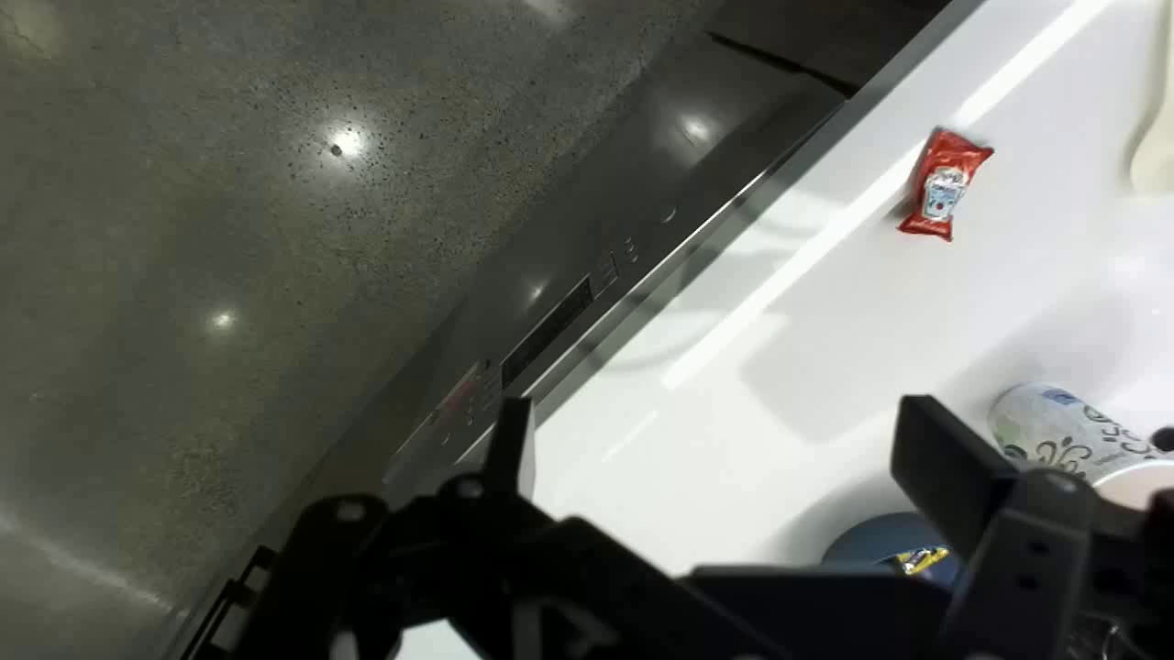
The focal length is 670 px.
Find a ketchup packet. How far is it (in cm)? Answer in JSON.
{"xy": [945, 189], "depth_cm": 42.5}
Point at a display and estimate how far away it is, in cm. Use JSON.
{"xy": [548, 332], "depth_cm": 58.9}
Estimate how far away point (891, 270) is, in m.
0.458
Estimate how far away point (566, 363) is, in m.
0.551
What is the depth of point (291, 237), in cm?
134.0
